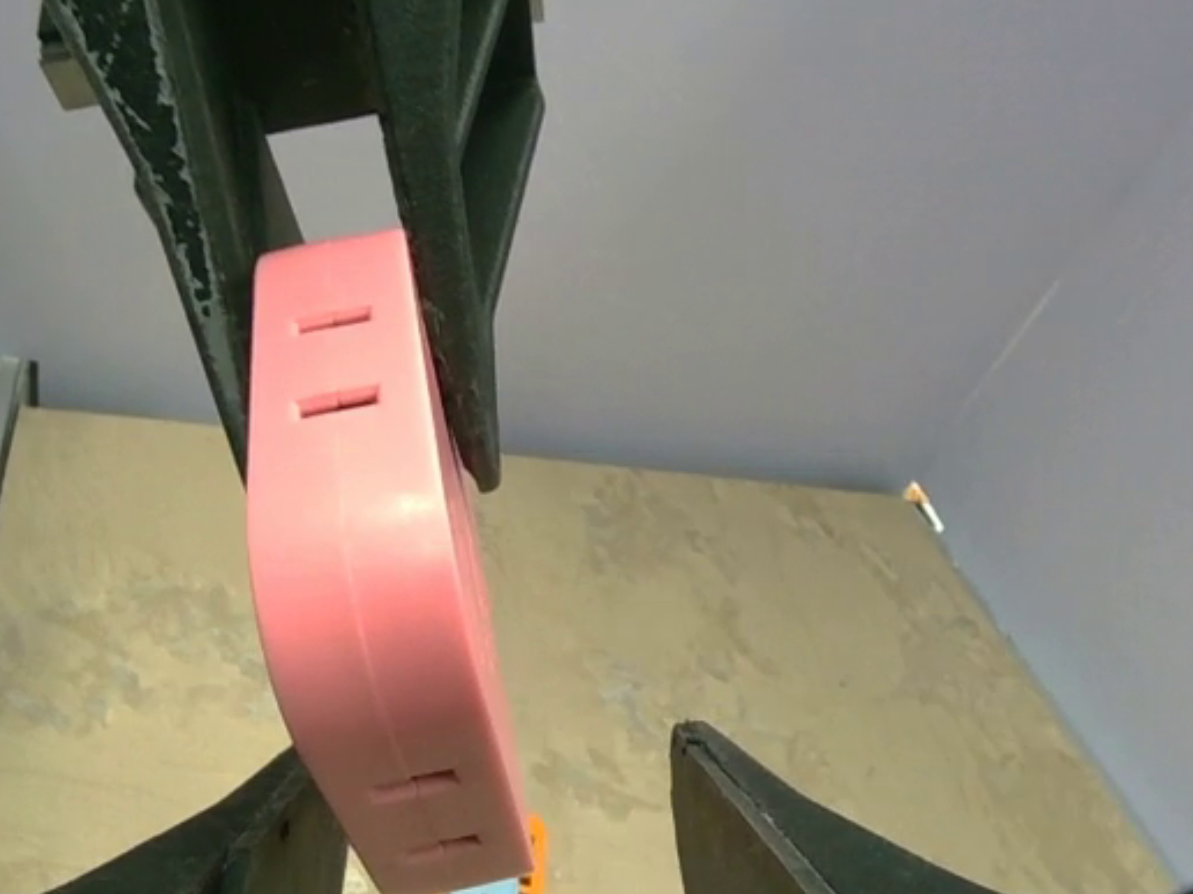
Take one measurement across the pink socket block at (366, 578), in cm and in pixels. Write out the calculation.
Physical span ≈ 6.9 cm
Edge pixels: (304, 245), (425, 892)
Span in the image = √((425 - 304)² + (892 - 245)²) = 658 px
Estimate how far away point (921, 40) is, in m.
0.630
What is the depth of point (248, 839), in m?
0.092
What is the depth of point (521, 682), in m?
0.592
